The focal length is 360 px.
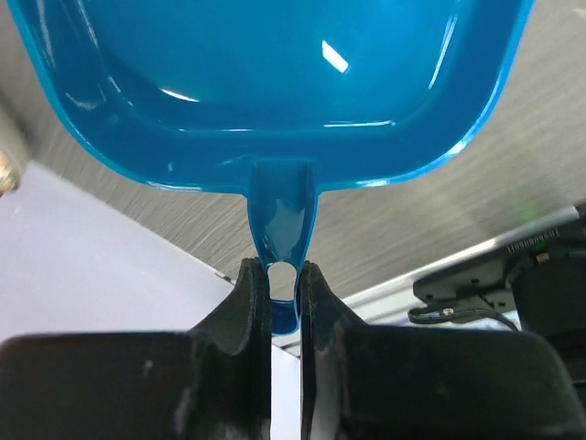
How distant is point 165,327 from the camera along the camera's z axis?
365mm

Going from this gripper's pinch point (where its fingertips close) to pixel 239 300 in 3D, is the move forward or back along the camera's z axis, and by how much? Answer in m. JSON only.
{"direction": "back", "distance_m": 0.053}

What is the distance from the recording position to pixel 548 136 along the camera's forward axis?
18.8 cm

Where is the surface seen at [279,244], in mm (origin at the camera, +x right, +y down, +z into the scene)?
(-5, 8, 125)

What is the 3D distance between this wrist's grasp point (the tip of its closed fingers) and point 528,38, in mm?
146

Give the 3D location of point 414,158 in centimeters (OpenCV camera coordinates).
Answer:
(3.5, -1.8, 10.4)

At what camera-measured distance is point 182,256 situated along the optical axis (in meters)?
0.346

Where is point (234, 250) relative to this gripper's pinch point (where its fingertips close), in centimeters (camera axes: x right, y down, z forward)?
(-4.9, 0.7, 17.1)

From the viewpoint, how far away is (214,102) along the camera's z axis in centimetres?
11.0

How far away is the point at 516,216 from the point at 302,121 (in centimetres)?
18.8

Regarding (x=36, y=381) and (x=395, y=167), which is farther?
(x=395, y=167)

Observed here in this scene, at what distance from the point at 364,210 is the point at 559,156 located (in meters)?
0.116

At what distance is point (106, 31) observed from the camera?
0.097 metres

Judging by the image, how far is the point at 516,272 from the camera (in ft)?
0.814

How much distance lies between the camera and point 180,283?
15.25 inches

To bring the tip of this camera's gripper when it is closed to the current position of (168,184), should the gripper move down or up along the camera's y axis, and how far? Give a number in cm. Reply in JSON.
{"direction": "up", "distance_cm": 2.9}

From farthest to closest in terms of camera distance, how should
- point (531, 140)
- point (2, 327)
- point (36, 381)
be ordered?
point (2, 327) → point (531, 140) → point (36, 381)

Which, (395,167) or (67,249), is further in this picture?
(67,249)

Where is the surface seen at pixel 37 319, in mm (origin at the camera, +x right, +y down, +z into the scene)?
(-216, 82, 300)

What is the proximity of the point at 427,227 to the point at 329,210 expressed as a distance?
0.071m

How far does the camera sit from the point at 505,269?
261mm

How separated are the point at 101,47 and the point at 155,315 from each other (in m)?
0.314

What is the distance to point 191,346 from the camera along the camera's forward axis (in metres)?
0.033

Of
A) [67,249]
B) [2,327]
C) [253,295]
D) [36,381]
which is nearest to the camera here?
[36,381]

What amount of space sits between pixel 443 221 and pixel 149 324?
0.290 metres

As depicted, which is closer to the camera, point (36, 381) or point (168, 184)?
point (36, 381)

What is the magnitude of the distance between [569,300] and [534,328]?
26 millimetres
